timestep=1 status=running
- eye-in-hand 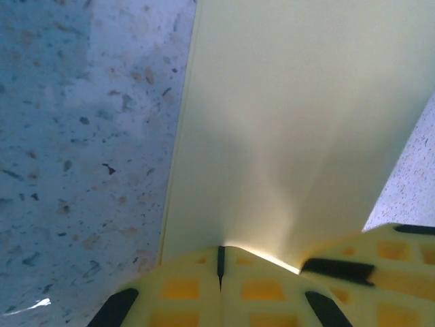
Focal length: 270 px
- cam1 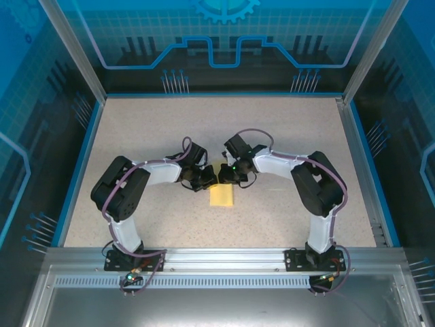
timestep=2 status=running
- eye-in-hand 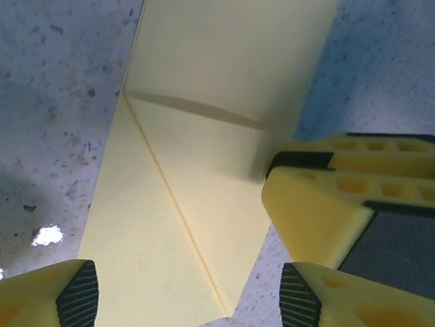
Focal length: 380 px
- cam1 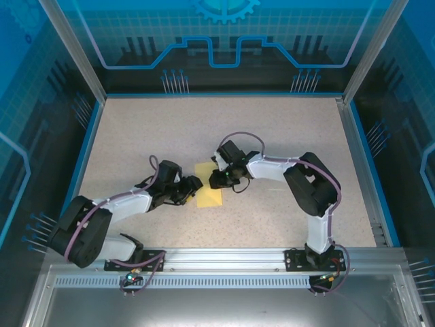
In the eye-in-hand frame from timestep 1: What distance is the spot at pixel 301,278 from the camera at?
6.8 cm or so.
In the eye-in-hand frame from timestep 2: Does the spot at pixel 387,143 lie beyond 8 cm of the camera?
Yes.
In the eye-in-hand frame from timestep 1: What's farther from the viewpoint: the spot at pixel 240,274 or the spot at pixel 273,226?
The spot at pixel 273,226 is the farther one.
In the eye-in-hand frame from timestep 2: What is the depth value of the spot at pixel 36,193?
About 9.0 cm.
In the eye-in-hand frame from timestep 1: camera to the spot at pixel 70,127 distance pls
Somewhere near 5.1 cm.
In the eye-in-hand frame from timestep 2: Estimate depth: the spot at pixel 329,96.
Looks like 19.3 cm.
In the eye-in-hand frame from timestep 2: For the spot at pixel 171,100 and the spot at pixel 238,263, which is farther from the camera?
The spot at pixel 238,263.
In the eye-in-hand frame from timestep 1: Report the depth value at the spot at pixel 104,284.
Looks like 7.1 cm.
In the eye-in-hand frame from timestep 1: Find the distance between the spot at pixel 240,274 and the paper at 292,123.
5.0 cm
